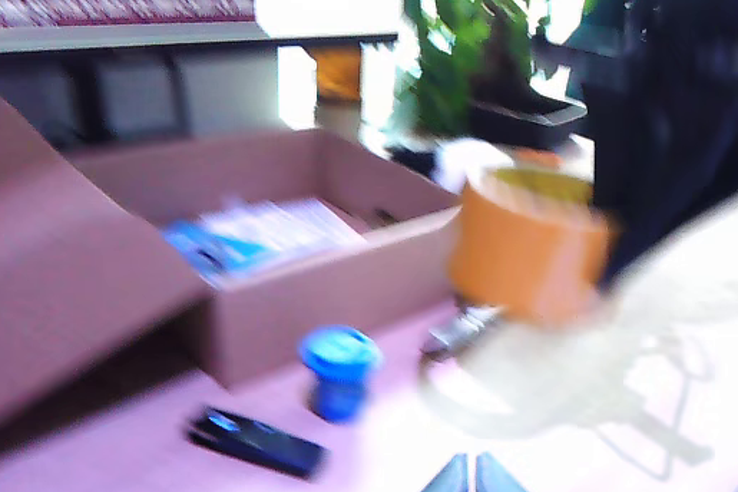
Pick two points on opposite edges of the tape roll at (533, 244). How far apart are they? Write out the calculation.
Real size ≈ 6.4 cm
Edge pixels: (461, 212), (606, 262)
Size in the image = √((606 - 461)² + (262 - 212)²) = 153 px
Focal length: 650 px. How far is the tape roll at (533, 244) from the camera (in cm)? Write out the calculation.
Depth = focal length · real size / size in the image = 650 · 6.4 / 153 = 27.2 cm
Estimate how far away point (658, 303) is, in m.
0.510
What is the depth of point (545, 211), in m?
0.255
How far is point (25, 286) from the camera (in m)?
0.261
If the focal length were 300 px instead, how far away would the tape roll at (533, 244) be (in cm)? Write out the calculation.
Depth = focal length · real size / size in the image = 300 · 6.4 / 153 = 12.5 cm
